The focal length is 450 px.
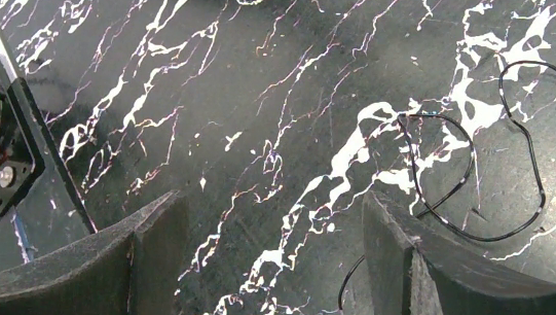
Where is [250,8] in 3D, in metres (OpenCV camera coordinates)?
(-0.019, -0.104, 0.311)

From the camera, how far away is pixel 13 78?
0.465m

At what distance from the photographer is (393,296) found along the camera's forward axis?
106mm

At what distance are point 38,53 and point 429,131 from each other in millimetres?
397

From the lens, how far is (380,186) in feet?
0.771

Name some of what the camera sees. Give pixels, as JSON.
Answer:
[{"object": "thin black cable", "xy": [529, 143]}]

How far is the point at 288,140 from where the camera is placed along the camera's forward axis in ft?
0.890

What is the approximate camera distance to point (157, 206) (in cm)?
12.6

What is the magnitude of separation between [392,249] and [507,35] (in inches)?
6.48

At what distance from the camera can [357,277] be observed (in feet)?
0.758

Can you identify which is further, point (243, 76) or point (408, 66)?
point (243, 76)

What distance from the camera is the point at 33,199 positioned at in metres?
0.402

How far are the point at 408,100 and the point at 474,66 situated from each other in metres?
0.037

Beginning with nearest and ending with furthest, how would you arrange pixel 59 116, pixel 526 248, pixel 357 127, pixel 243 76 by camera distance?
pixel 526 248 → pixel 357 127 → pixel 243 76 → pixel 59 116

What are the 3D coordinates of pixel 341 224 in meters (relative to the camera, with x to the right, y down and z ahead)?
(0.035, 0.036, 0.242)

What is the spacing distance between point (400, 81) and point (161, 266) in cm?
17.0

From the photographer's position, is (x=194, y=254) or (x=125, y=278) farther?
(x=194, y=254)

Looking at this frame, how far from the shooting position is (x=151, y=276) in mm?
114
